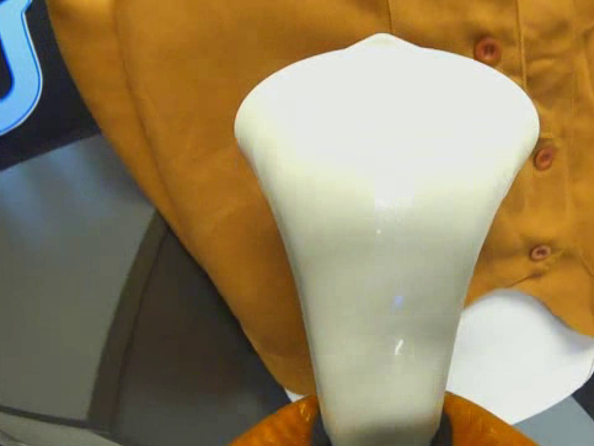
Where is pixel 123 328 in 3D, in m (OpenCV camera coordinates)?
(-0.083, 0.054, 0.169)

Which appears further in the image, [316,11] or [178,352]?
[178,352]

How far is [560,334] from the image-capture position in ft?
0.958

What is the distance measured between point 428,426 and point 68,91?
2.777 feet

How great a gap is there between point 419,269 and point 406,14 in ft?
0.462

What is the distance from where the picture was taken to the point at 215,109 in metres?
0.192

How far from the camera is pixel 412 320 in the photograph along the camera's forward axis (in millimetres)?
100

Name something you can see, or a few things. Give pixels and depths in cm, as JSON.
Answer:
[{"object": "white garment steamer", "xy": [381, 232], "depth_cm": 10.0}, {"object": "white form", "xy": [523, 349], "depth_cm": 30.3}, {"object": "orange-brown button-up shirt", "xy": [277, 10], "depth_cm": 16.5}]

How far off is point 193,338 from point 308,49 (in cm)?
18.7

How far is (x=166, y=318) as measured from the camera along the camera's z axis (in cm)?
20.4

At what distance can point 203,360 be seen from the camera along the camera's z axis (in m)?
0.225

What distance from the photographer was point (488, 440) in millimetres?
89

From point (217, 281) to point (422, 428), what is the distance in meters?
0.157

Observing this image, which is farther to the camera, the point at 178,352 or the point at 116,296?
the point at 178,352

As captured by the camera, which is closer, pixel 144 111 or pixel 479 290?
pixel 144 111

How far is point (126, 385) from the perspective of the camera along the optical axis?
0.155m

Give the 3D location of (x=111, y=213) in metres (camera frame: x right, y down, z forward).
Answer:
(-0.117, -0.006, 0.232)

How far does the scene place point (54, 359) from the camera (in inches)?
5.75
